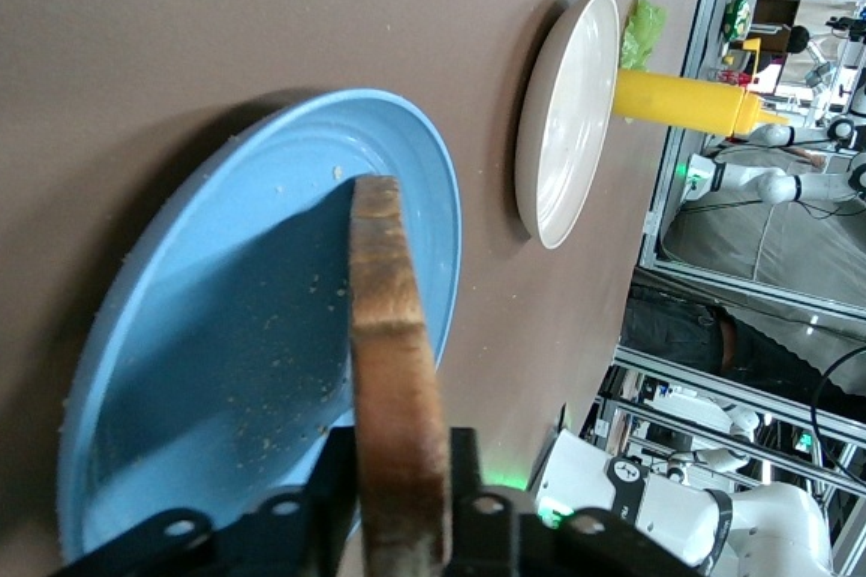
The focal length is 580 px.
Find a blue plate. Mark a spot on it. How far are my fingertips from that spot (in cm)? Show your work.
Where the fingertips would meet: at (402, 459), depth: about 16.4 cm
Blue plate: at (210, 390), depth: about 19.1 cm
Forward = object depth - fingertip depth = 19.1 - 16.4 = 2.7 cm
Right of the fingertips: about -6.5 cm
Down from the fingertips: about -1.3 cm
Total distance = sqrt(forward^2 + right^2 + down^2) = sqrt(2.7^2 + (-6.5)^2 + (-1.3)^2) = 7.2 cm
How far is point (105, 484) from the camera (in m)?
0.16
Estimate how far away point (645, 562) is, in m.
0.10
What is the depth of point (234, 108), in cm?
18.2
